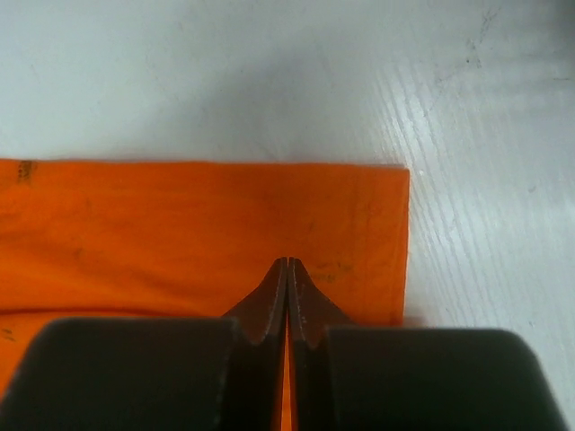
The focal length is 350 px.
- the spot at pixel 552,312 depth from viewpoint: 16.8 cm
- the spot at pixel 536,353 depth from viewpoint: 17.7 cm
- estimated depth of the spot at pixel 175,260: 18.9 cm
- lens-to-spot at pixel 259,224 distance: 17.4 cm
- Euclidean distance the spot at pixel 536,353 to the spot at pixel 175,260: 19.3 cm
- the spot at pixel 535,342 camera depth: 17.5 cm
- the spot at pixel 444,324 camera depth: 17.9 cm
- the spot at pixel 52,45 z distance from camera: 15.9 cm
